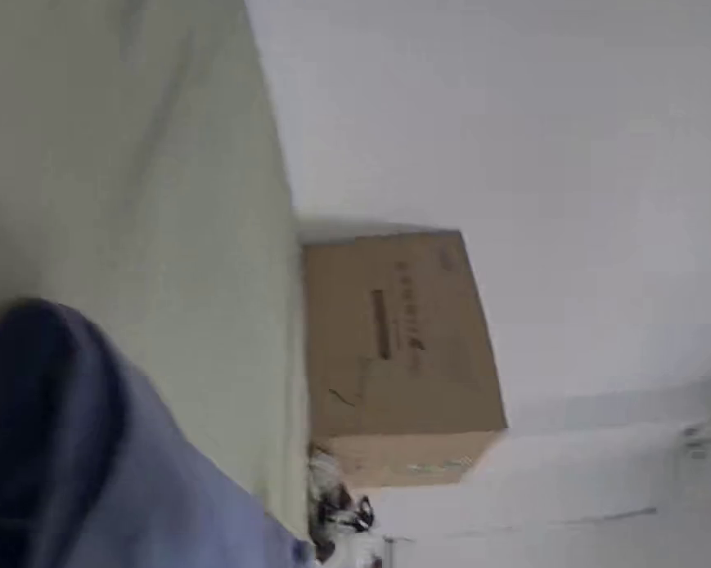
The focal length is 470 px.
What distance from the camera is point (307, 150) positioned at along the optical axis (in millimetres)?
1104

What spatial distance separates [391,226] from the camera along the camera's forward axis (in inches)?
53.39

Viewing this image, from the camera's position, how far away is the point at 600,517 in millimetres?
3356

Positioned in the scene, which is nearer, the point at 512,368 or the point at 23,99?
the point at 23,99

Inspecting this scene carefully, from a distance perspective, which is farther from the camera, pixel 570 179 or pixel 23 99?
pixel 570 179

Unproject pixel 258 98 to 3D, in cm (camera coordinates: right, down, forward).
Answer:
(-14.6, -32.3, 76.1)

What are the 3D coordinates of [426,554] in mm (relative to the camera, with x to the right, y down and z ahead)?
(657, 1958, 3131)

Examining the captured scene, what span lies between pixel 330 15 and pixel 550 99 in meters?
0.537

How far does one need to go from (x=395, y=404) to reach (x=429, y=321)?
25.2 cm

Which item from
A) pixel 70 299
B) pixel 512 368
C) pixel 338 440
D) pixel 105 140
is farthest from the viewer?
pixel 512 368

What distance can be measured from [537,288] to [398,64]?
1.003 metres

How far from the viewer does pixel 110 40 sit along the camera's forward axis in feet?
0.602

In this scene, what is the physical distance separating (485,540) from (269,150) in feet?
11.296

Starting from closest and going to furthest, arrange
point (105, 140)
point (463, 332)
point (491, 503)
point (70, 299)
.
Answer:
point (70, 299) → point (105, 140) → point (463, 332) → point (491, 503)

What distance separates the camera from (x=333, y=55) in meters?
0.913

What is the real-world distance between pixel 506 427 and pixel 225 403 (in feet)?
2.927

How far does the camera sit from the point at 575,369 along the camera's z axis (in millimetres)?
2228

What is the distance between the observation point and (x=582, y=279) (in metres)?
1.619

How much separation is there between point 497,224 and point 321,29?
0.764 meters

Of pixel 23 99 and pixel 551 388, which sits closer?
pixel 23 99

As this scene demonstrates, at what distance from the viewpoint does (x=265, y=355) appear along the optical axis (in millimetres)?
564

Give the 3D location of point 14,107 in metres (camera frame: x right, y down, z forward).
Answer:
(-0.095, -0.059, 0.108)

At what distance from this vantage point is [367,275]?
131.5cm
